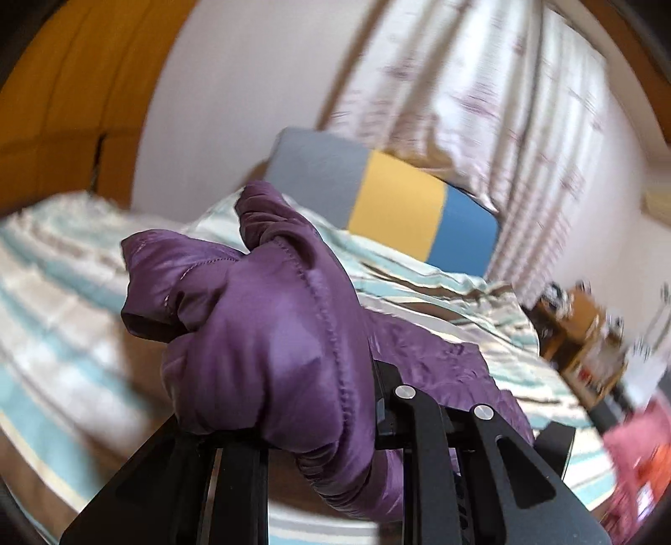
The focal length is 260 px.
what depth is point (151, 362) at
Measure in meters. Number only.
0.212
what depth is point (524, 362) at
Measure in meters. Number only.
0.507
what depth is point (375, 402) at
Measure in meters. Number only.
0.072
